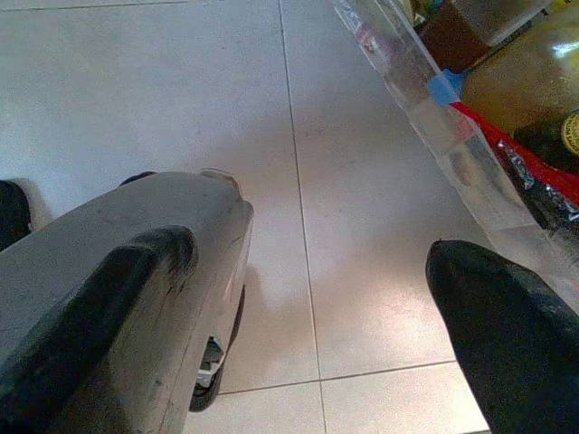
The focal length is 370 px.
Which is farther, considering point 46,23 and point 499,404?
point 46,23

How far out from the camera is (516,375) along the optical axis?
0.07 metres

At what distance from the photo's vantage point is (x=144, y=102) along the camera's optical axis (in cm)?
54.0

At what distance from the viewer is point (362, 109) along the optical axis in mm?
575

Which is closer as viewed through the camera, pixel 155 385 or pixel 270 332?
pixel 155 385

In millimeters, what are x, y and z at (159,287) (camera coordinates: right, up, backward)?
(-28, -16, -79)

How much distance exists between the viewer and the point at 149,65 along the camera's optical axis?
531mm

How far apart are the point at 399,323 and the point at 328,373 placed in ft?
0.46

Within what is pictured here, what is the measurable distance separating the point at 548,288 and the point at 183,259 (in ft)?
0.27

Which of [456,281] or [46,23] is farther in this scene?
[46,23]

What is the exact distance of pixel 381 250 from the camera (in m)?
0.59

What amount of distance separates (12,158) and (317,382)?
57.5 cm

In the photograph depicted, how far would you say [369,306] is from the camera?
0.59 meters

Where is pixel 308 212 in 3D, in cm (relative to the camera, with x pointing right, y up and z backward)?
(3.0, -0.1, -58.1)

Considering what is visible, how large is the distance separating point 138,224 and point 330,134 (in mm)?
470

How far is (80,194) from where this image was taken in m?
0.54

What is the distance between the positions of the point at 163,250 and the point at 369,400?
62.1 centimetres

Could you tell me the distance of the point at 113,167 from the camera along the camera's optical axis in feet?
1.78

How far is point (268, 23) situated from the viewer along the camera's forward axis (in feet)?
1.78

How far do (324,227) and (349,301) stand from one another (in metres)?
0.13

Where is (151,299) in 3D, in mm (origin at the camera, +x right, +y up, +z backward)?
(-28, -18, -74)
